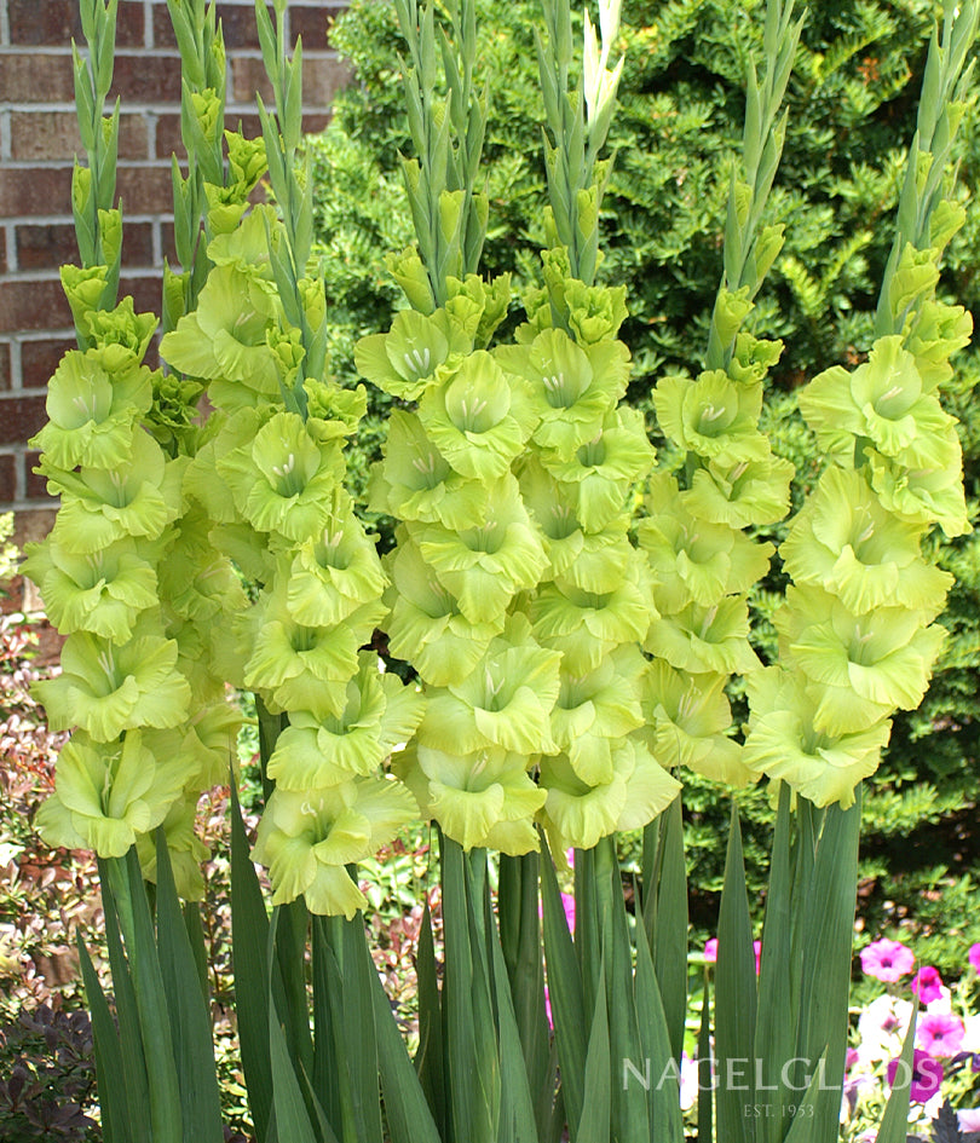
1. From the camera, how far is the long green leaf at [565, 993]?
137.9 cm
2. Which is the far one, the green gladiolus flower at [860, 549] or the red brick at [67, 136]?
The red brick
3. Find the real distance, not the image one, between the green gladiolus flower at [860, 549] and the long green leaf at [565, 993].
38.8 cm
